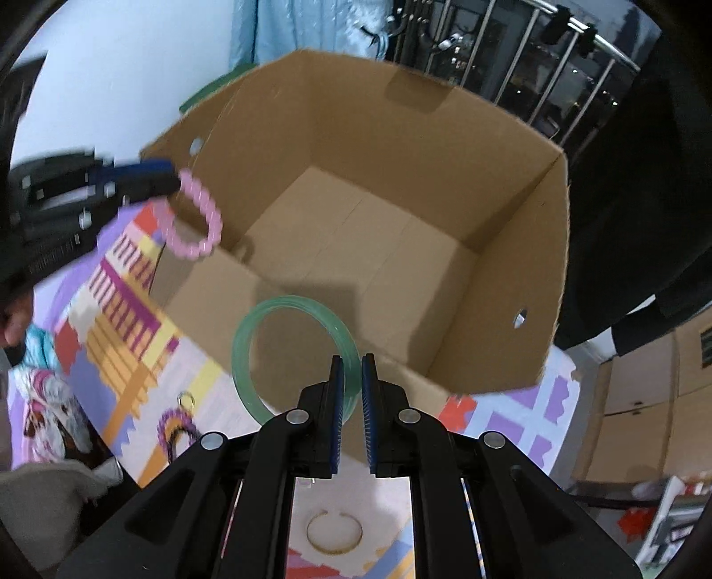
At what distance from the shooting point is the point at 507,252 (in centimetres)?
24.3

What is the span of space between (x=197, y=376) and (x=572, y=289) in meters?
0.779

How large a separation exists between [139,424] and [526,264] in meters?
0.472

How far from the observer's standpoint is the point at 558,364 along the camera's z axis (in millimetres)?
315

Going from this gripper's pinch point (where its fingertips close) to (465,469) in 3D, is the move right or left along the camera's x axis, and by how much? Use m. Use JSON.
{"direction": "right", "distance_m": 0.033}

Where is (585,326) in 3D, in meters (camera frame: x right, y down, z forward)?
(0.573, 0.067, 0.482)

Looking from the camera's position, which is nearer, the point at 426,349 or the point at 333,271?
the point at 426,349

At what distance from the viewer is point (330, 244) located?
36.0 centimetres

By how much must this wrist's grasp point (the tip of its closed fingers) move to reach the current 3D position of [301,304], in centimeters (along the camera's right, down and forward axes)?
(-2.6, -3.4, 1.0)

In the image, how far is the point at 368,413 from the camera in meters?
0.085

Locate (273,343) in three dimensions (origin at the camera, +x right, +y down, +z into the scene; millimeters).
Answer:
(-61, 35, 210)

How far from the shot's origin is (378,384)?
9.9 centimetres

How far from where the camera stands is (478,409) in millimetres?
293

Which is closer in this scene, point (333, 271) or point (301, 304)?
point (301, 304)

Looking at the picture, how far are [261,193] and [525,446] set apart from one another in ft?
1.640

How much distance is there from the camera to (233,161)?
0.257m

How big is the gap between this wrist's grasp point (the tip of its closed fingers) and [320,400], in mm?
39

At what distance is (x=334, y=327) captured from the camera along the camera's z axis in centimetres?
13.4

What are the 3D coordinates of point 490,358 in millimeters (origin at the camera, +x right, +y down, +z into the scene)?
(97, 41, 170)

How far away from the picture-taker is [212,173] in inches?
9.41

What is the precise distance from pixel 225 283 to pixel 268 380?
90mm

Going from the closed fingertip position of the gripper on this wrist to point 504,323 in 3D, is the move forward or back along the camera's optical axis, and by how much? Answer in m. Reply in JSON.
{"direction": "forward", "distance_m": 0.049}

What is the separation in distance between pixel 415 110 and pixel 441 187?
10.6cm

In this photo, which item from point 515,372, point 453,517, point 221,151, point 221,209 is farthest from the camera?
point 221,209

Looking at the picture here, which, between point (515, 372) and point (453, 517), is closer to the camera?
point (453, 517)

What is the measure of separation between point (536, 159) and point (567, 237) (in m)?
0.130

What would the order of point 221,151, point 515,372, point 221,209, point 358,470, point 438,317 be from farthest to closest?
point 438,317 > point 221,209 > point 358,470 > point 221,151 > point 515,372
